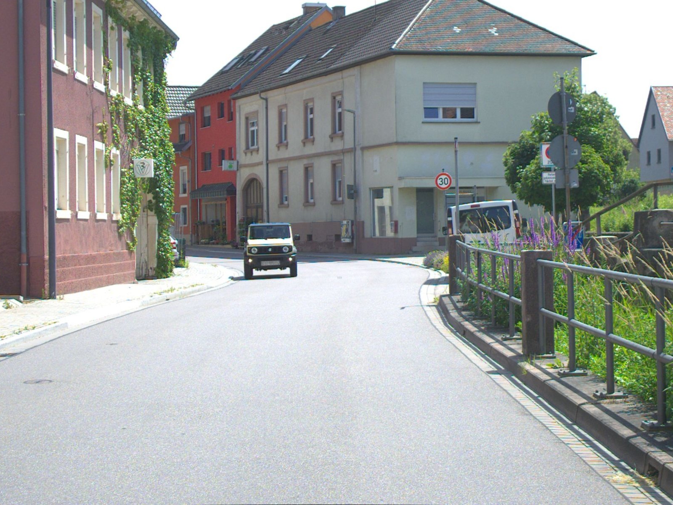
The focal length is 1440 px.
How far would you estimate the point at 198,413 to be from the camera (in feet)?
37.8

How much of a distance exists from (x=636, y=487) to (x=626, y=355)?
3921 mm

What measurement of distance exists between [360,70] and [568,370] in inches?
2132

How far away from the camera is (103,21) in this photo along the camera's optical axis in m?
33.8

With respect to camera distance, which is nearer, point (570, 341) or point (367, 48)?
point (570, 341)

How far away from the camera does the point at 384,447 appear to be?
985 cm

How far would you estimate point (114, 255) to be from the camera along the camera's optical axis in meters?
34.6

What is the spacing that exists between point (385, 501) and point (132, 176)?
3015 centimetres

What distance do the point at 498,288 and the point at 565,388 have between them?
23.8 ft

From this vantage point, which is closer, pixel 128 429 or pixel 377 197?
pixel 128 429

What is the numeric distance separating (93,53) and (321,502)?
26.5 meters

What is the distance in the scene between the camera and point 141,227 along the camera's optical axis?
38.5 metres

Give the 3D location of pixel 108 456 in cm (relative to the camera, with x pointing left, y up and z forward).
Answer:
(150, -133, 946)

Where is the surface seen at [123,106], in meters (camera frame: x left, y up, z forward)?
(5.35, 3.63, 36.07)

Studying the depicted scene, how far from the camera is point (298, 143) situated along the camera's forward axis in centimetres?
7435

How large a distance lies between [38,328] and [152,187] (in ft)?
62.6

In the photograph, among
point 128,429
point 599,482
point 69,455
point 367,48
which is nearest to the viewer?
point 599,482

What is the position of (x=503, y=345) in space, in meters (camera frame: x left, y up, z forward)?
(-1.94, -1.08, 16.85)

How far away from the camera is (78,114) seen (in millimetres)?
31066

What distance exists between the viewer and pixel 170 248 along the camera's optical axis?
43.4 meters

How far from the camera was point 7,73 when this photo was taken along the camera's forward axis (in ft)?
94.5

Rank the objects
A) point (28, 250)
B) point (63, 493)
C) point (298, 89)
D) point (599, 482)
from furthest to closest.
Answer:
1. point (298, 89)
2. point (28, 250)
3. point (599, 482)
4. point (63, 493)

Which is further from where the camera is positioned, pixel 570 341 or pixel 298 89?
pixel 298 89
